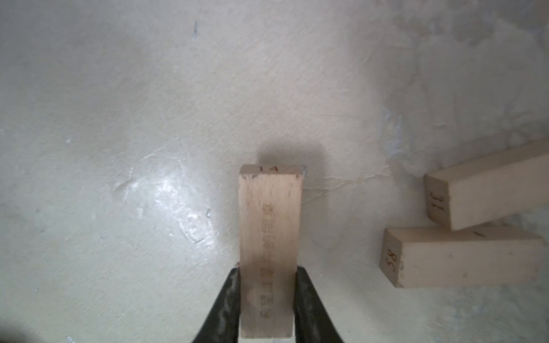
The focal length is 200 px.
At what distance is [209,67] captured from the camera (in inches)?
3.51

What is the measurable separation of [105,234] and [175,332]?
0.224ft

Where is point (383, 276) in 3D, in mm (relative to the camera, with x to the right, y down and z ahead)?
(63, 57, 122)

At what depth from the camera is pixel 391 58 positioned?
9.5 centimetres

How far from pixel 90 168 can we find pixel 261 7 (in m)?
0.107

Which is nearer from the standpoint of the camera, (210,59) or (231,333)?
(231,333)

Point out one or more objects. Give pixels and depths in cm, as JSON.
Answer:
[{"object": "slanted tan brick", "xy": [493, 189], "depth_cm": 9.8}, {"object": "plain tan wooden brick", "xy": [270, 233], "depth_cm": 8.3}]

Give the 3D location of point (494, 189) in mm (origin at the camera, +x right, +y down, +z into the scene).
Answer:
(101, 8, 98)

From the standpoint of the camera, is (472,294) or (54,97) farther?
(472,294)

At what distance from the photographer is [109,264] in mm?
108

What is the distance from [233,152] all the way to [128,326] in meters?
0.117

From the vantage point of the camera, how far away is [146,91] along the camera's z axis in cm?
9.0

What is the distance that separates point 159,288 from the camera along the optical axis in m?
0.114

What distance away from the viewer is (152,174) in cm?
9.9

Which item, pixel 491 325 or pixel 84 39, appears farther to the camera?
pixel 491 325

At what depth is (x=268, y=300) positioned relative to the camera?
0.086 meters

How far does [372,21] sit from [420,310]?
0.155 metres

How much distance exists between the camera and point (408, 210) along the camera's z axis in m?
0.113
